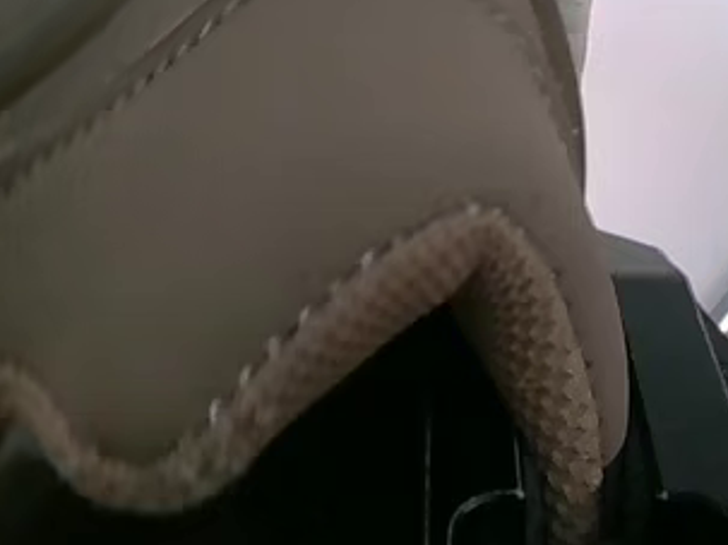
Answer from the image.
camera to pixel [582, 390] distance pls
[a] 3.3 cm [b] 6.2 cm
[b] 6.2 cm

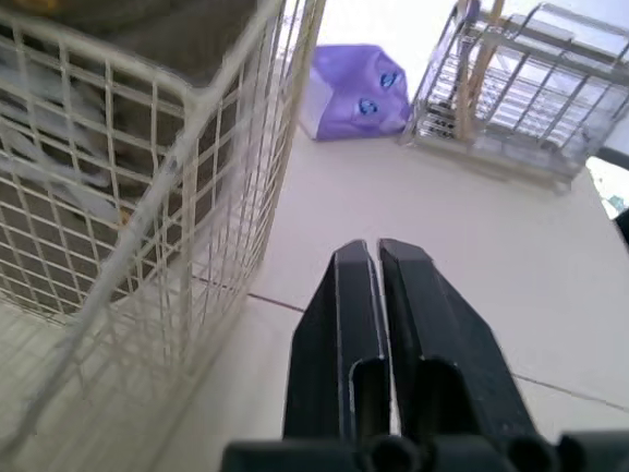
camera to pixel [246, 318] distance pls
[a] 7.1 cm [b] 54.4 cm [c] 14.0 cm [d] 27.6 cm
[d] 27.6 cm

